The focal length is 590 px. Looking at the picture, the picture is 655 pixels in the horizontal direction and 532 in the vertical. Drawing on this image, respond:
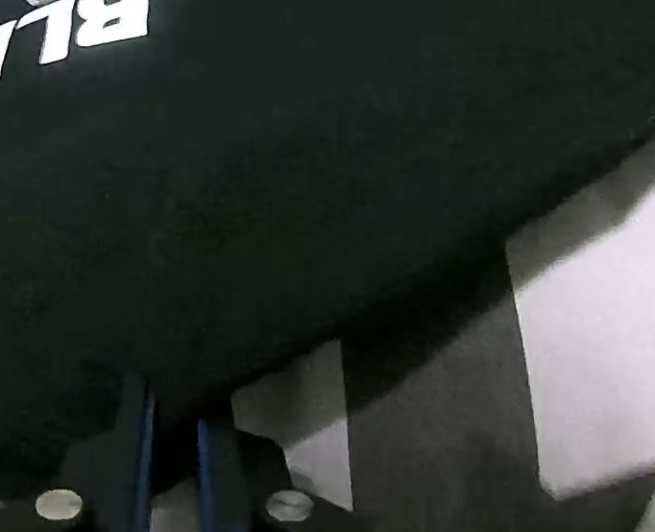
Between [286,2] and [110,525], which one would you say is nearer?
[110,525]

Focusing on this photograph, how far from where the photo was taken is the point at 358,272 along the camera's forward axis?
123 mm

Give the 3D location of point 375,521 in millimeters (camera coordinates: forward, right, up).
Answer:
(114, 12, -51)

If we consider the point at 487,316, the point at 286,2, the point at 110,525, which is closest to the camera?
the point at 110,525

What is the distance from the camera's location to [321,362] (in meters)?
0.129

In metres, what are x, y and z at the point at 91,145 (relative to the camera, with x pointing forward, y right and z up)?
(0.148, -0.062, 0.032)

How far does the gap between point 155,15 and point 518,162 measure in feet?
0.377

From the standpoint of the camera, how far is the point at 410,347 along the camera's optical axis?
12.7 centimetres

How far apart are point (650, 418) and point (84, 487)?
0.363 ft

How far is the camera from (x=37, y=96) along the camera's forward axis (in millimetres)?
162

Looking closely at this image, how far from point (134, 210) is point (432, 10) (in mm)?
93

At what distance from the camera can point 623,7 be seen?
0.453 feet

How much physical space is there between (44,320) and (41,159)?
0.049 metres

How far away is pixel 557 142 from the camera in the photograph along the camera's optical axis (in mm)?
125

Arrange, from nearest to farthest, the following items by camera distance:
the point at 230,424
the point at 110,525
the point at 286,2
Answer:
the point at 110,525 → the point at 230,424 → the point at 286,2

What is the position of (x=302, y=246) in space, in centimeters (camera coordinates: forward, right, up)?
(12.7, -0.5, 0.4)

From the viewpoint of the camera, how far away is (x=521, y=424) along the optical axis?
0.117m

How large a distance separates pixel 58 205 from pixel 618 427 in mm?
144

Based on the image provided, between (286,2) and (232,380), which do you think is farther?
(286,2)

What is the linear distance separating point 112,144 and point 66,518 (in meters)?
0.104

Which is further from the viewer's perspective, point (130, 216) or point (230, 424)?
point (130, 216)

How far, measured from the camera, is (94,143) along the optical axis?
5.83 inches

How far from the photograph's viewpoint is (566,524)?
0.107m
